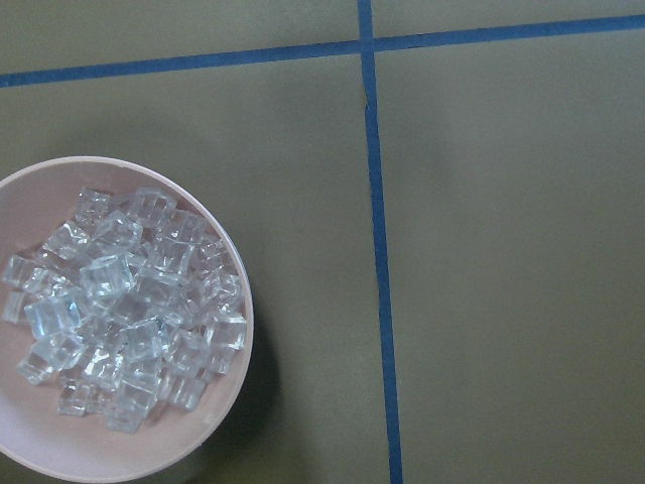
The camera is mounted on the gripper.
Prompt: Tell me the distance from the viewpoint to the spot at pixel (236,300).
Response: It's roughly 0.322 meters from the lens.

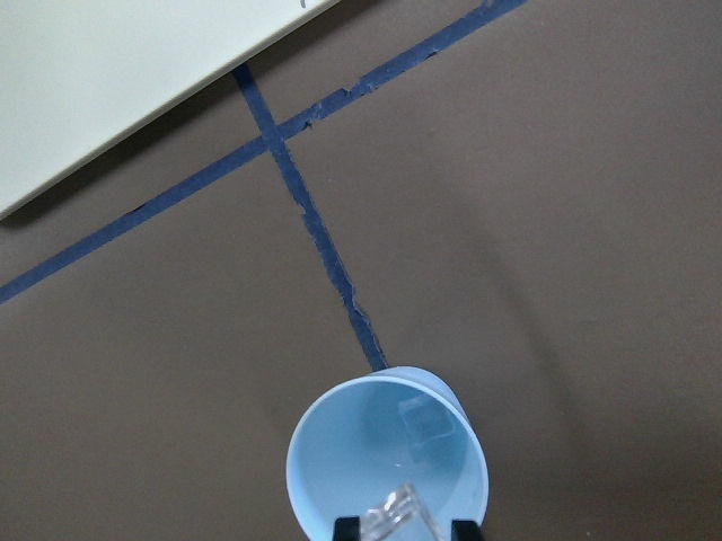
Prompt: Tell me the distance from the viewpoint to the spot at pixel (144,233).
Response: It's roughly 0.309 meters from the lens.

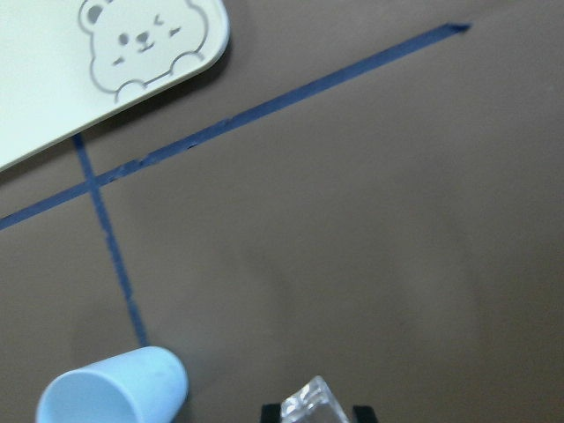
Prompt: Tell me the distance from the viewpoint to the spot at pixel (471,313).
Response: It's roughly 0.278 meters from the lens.

